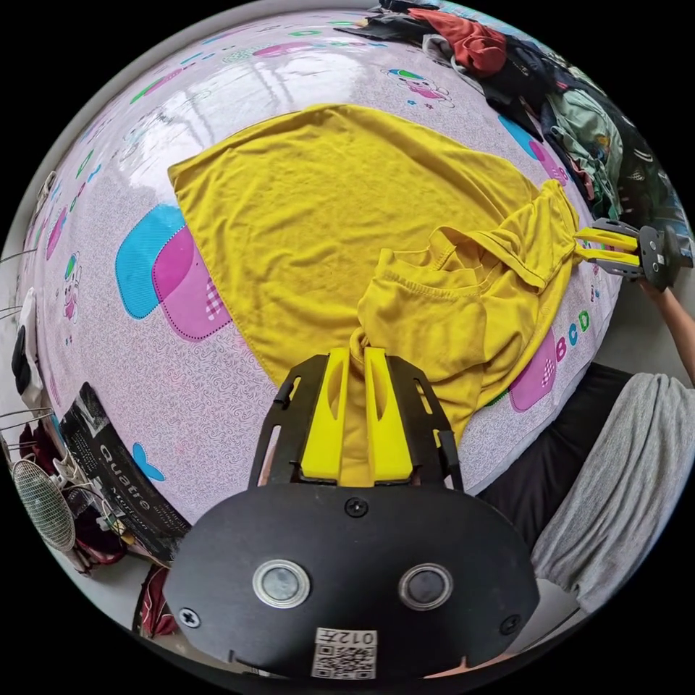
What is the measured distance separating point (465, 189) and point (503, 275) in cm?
11.1

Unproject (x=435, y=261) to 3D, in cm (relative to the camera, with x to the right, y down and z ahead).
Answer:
(8.2, -8.9, 17.8)

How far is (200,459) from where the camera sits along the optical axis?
0.189 m

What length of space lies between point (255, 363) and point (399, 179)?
0.236 metres

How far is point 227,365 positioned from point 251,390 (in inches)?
1.34

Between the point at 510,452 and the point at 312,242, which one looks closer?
the point at 312,242

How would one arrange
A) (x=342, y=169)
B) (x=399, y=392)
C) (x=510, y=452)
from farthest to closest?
(x=510, y=452) → (x=342, y=169) → (x=399, y=392)

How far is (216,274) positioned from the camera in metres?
0.160

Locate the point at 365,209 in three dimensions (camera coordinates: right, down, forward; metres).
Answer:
(0.014, -0.135, 0.164)

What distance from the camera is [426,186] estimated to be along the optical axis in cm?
16.5

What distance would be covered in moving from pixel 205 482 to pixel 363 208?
36.8cm

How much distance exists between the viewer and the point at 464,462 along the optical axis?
0.221 metres

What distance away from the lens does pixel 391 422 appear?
0.079 m

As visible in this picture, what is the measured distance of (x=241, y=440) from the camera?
0.640 feet

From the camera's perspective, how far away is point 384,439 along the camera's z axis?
0.073 meters

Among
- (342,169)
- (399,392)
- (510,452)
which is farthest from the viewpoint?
(510,452)

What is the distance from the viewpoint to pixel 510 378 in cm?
19.1

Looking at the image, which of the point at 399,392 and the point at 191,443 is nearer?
the point at 399,392

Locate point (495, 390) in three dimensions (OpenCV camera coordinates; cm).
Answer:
(16.3, 4.3, 19.4)

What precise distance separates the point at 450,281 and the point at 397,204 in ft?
0.305

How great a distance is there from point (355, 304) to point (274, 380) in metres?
0.104

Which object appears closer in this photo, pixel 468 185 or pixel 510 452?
pixel 468 185

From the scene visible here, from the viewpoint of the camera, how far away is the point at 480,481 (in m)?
0.239
